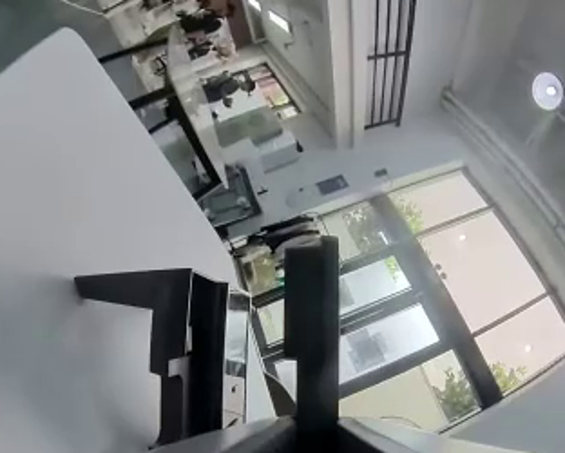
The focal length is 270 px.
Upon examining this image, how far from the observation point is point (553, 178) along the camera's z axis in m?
3.318

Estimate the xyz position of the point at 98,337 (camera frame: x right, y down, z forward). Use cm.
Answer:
(-15.3, 8.3, 19.2)

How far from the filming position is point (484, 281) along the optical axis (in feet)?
10.797

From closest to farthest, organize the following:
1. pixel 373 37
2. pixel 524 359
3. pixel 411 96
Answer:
1. pixel 524 359
2. pixel 373 37
3. pixel 411 96

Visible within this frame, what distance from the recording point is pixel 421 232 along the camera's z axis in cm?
388.9

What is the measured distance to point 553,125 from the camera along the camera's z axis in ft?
10.336

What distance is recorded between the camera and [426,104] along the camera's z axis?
15.770 feet

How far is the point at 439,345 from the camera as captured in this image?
9.753ft

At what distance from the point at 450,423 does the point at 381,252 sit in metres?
2.533

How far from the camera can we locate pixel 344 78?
12.370 ft

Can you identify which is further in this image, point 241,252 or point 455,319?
point 241,252

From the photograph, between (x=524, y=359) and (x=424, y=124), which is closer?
(x=524, y=359)

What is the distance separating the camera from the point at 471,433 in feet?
6.822

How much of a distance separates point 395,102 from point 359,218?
2276 millimetres

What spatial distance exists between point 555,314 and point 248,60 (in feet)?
26.960

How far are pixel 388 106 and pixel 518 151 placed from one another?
2412mm

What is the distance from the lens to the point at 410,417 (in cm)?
256.5

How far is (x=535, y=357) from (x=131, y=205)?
4.534 m

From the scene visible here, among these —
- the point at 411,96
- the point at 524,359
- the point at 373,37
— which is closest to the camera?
the point at 524,359

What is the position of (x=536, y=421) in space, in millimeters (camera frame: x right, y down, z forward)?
(3047, 2206, 1891)

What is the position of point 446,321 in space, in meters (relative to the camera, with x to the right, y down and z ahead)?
(2.186, 1.211, 3.085)

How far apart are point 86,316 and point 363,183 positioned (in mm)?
4342
